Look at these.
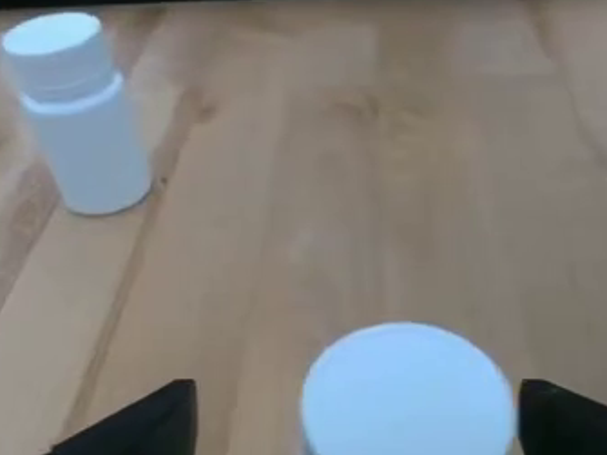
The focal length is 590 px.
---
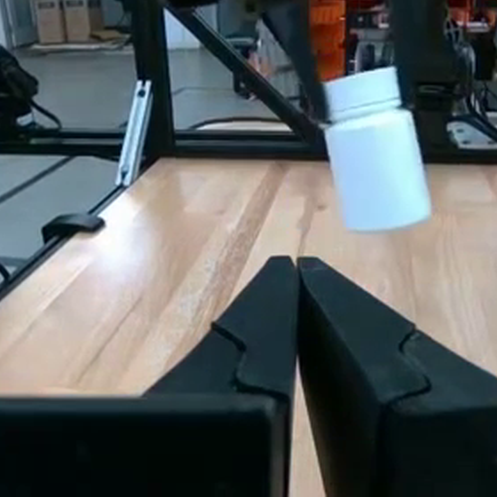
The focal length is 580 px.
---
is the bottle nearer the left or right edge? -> Right.
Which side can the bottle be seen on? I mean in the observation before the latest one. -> Left.
